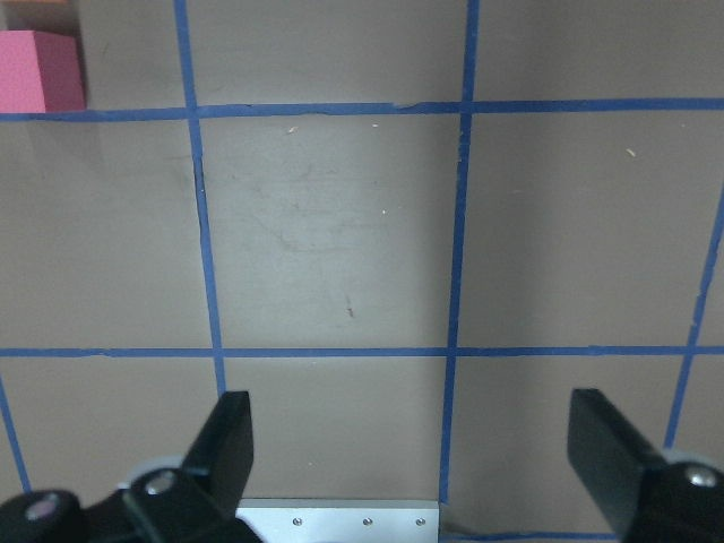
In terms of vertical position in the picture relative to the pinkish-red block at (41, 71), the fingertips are further down.
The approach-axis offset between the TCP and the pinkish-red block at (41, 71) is 11 in.
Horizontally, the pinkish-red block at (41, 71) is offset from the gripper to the left.
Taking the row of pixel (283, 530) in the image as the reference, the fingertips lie above it.
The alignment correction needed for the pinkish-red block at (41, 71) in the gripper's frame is 11 in to the left and 5 in up.
